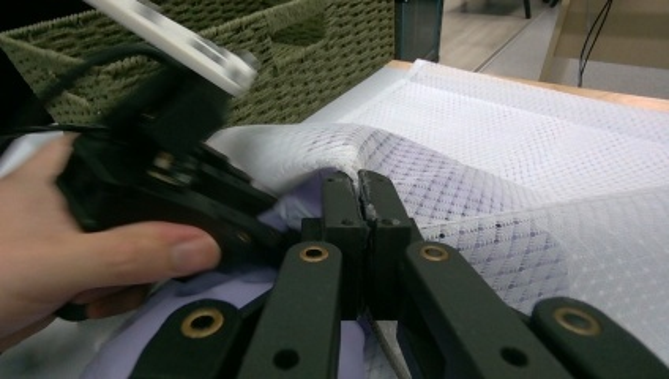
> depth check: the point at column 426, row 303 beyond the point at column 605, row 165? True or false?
false
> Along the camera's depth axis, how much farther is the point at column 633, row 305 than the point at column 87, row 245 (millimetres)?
58
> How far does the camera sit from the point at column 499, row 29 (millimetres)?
2436
